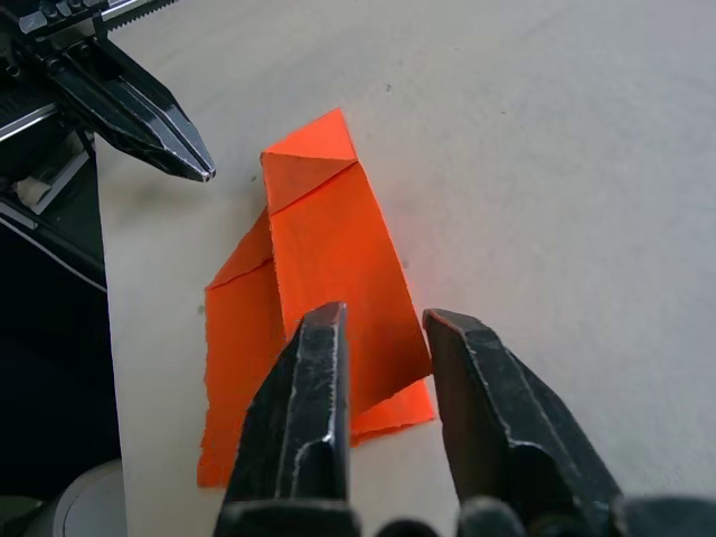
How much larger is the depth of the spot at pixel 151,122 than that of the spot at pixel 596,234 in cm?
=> 4.8
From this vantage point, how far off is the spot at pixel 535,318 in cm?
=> 12.1
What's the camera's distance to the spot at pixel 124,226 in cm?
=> 20.9
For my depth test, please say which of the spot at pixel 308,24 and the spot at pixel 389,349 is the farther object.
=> spot at pixel 308,24
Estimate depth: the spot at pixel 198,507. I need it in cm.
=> 12.9
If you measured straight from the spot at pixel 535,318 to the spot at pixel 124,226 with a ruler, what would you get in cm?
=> 18.7
